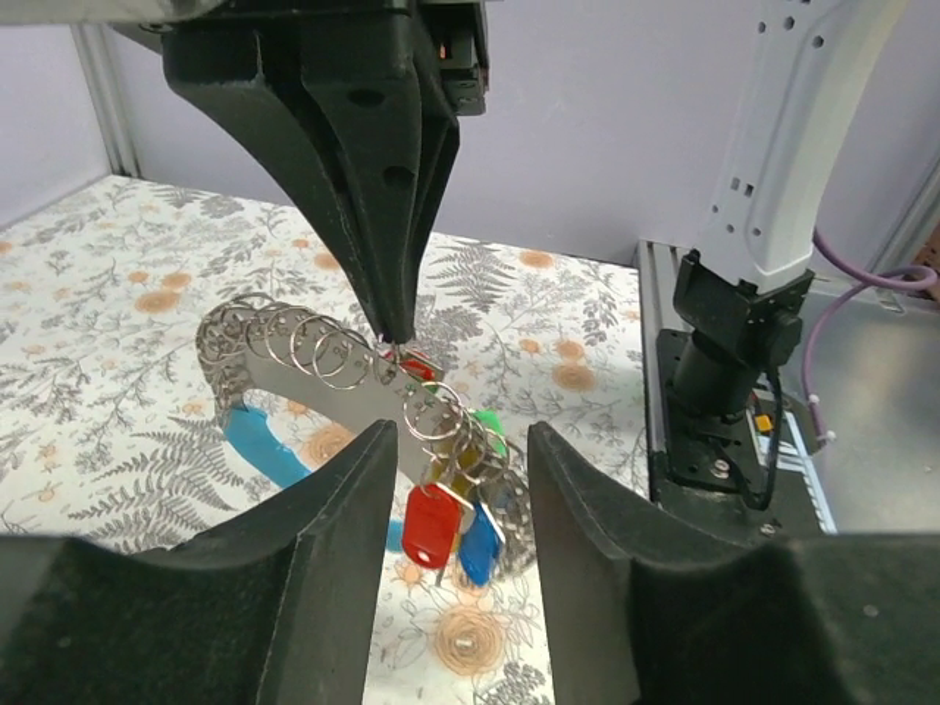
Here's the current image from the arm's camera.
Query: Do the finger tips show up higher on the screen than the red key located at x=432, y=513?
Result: yes
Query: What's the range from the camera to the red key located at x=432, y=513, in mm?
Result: 227 millimetres
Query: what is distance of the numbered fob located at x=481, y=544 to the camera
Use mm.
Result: 235 millimetres
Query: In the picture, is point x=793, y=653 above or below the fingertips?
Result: below
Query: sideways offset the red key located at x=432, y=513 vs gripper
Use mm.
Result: left: 13 millimetres
